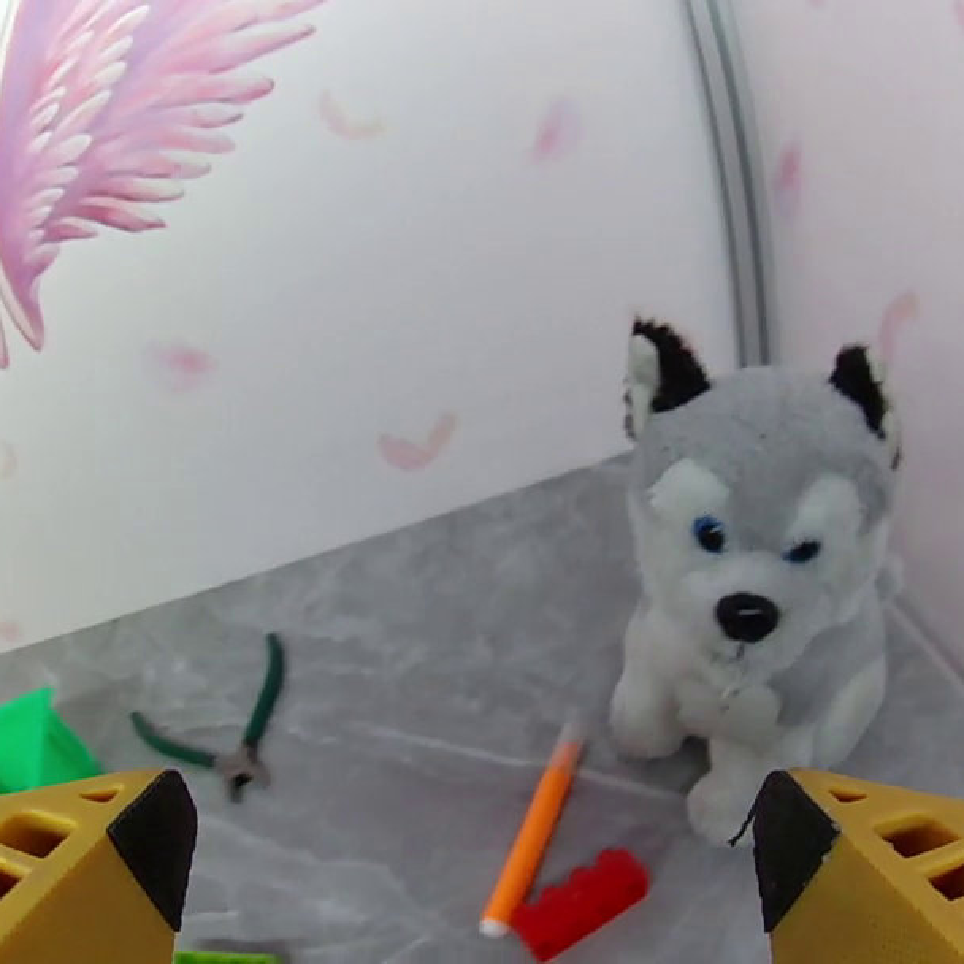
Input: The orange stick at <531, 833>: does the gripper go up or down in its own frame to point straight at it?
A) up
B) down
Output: B
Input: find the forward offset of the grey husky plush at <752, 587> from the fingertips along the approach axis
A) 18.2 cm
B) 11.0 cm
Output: B
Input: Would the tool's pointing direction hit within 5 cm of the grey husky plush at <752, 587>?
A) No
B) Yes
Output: A
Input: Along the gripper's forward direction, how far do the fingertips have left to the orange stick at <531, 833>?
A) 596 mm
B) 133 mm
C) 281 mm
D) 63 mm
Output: B
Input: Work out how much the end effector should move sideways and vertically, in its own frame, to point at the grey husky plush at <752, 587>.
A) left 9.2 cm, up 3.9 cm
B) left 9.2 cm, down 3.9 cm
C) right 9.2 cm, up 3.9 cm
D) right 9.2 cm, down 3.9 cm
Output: D
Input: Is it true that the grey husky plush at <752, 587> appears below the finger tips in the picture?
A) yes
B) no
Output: B
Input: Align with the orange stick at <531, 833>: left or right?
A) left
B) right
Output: B
